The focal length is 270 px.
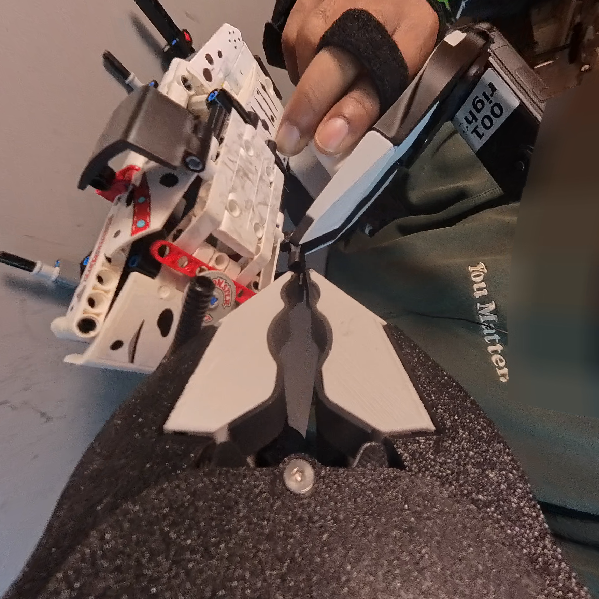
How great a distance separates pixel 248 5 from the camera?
0.24 meters

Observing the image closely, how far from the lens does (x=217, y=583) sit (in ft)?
0.13

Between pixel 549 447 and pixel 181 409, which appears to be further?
pixel 549 447

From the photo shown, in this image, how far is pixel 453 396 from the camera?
0.232 ft

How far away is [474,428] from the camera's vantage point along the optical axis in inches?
2.49

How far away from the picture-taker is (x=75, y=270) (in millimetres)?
135

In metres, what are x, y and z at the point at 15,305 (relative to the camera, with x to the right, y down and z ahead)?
(-0.124, 0.003, 0.124)

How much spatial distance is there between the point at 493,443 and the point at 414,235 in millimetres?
314

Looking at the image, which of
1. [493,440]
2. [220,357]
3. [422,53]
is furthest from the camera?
[422,53]

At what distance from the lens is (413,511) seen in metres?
0.05

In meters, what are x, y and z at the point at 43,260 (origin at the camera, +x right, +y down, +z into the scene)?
(-0.118, -0.018, 0.131)

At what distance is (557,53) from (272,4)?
6424mm

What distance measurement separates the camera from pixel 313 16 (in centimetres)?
13.8

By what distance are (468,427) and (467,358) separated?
257 mm

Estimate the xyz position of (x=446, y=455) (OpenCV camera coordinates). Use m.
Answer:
(0.032, 0.034, 0.058)

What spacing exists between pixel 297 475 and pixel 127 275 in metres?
0.08

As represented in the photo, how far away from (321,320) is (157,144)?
75 mm

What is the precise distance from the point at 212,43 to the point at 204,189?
6.9 cm

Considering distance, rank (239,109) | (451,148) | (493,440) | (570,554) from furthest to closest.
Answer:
(451,148)
(570,554)
(239,109)
(493,440)

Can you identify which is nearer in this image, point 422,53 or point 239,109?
point 239,109

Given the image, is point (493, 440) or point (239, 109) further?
point (239, 109)

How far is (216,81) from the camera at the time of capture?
4.68 inches

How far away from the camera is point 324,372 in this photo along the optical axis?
0.258 feet
